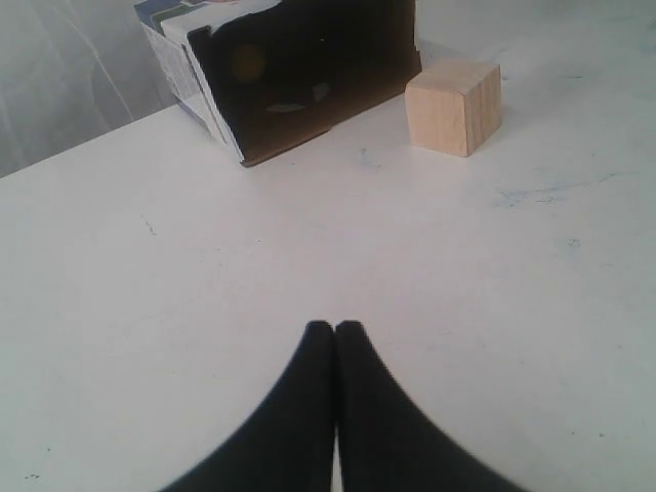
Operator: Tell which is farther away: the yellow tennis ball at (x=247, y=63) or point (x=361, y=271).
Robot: The yellow tennis ball at (x=247, y=63)
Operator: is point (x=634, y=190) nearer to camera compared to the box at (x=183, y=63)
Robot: Yes
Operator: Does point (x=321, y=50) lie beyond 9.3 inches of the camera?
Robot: Yes
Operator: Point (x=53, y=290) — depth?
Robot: 16.1 inches
